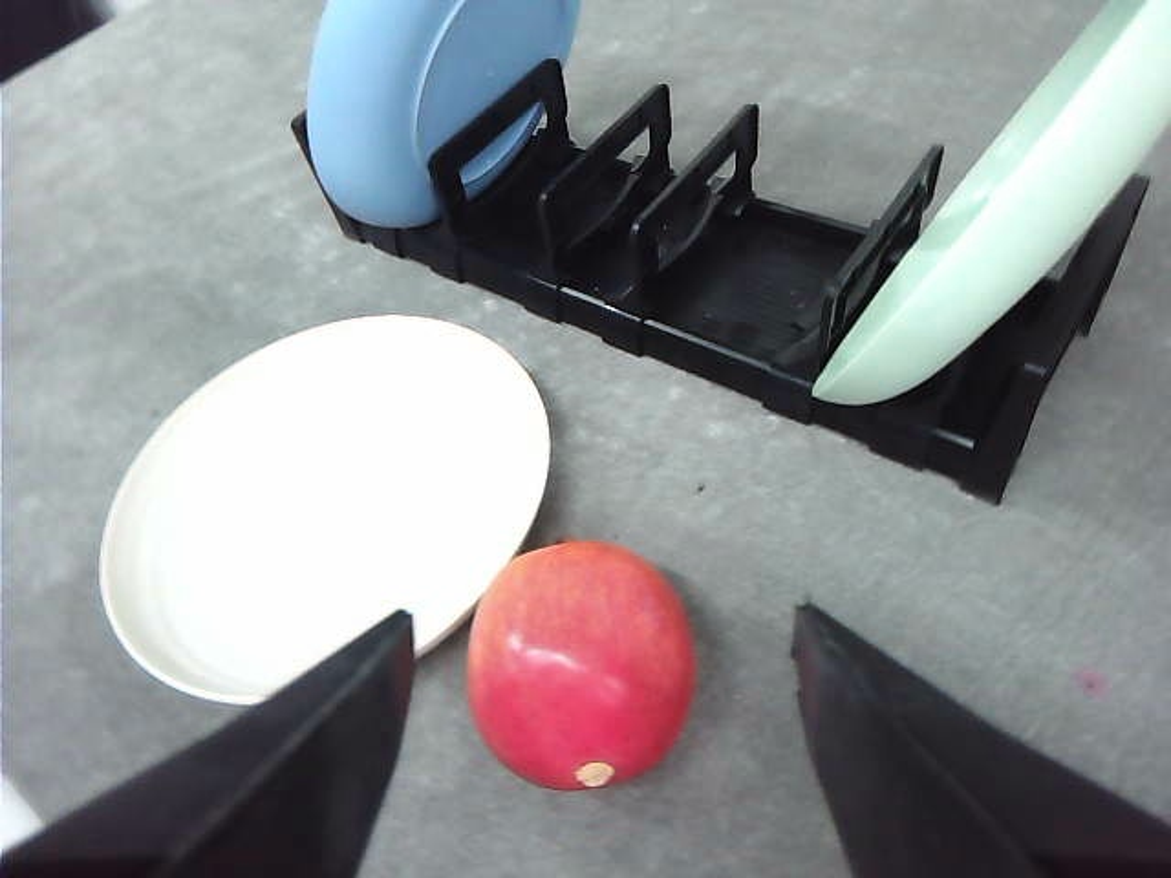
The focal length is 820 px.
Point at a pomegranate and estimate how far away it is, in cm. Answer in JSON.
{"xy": [579, 653], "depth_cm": 24.6}
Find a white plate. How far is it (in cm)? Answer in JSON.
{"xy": [352, 476], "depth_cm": 39.7}
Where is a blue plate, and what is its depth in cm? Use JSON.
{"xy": [405, 72], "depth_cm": 35.3}
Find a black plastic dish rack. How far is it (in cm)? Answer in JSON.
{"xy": [738, 288], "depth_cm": 42.2}
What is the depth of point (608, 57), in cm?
59.4
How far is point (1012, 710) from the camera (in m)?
0.28
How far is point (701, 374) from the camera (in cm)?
39.5
